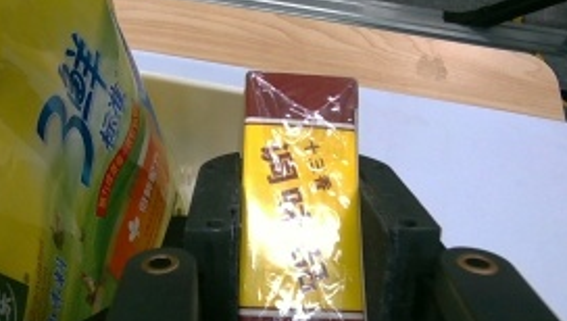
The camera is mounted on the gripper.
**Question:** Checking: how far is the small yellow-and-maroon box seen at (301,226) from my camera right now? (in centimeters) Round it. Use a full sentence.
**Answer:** The small yellow-and-maroon box seen at (301,226) appears at a camera distance of 9 cm.

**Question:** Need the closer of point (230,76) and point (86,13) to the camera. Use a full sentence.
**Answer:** Looking at point (230,76) and point (86,13), the camera sits closer to point (86,13).

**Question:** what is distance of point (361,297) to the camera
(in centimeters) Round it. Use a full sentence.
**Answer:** The camera is separated from point (361,297) by 9 cm.

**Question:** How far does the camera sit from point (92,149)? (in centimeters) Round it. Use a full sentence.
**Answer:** Point (92,149) is at a depth of 10 cm.

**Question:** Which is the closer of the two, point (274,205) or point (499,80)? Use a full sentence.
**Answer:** Of point (274,205) and point (499,80), the shallower in depth is point (274,205).

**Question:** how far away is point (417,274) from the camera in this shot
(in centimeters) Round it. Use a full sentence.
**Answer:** Point (417,274) sits 8 cm from the camera.

